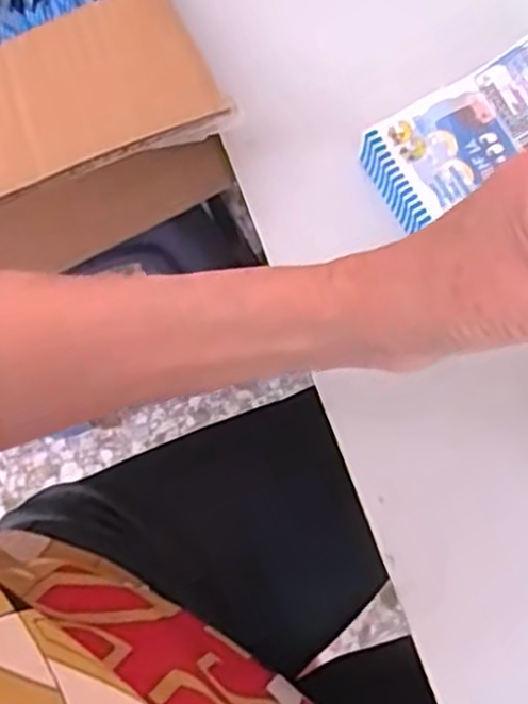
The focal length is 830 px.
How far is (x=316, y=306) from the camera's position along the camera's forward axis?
28.9 centimetres

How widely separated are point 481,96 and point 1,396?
0.262 meters

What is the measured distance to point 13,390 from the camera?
0.316 metres

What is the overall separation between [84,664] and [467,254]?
18.6 cm

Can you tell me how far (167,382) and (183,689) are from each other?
0.486 feet

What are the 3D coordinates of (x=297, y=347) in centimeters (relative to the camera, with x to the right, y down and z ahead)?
(1.3, -0.2, 30.1)

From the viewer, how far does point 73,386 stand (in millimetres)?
316

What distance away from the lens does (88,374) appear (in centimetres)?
31.3

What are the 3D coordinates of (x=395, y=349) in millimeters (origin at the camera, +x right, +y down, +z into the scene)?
(47, -1, 292)

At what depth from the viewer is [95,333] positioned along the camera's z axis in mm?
307

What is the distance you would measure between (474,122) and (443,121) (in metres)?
0.016

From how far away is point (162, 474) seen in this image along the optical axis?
57.8 centimetres

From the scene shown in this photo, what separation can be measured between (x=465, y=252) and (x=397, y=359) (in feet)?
0.157

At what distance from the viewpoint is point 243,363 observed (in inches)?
12.24

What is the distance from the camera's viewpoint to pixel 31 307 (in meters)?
0.310

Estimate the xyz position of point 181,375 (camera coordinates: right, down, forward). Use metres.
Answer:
(-0.031, 0.009, 0.319)

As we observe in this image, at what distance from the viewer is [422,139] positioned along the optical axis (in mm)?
397
